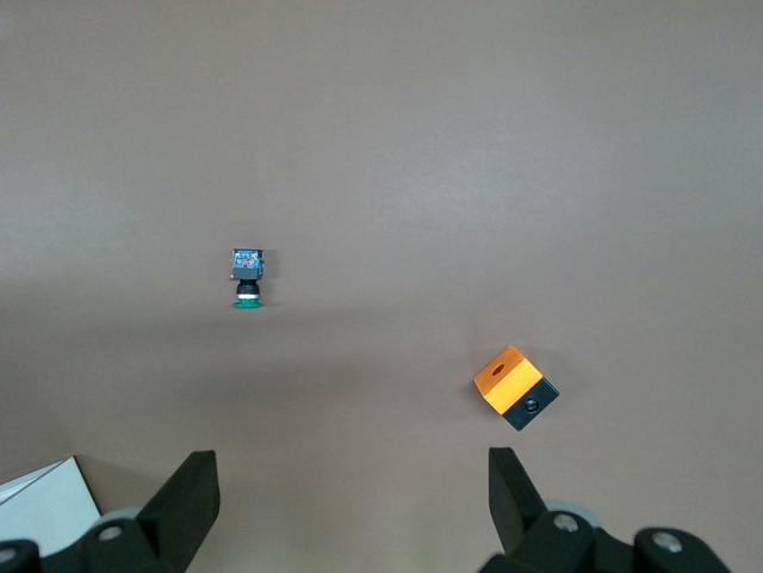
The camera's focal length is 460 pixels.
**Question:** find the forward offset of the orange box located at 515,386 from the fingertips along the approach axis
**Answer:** 39.2 centimetres from the fingertips.

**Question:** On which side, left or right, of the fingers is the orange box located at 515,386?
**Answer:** Right, that's it.

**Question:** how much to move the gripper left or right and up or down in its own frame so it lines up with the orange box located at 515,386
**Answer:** You'd move 17.6 centimetres to the right and 10.7 centimetres down.

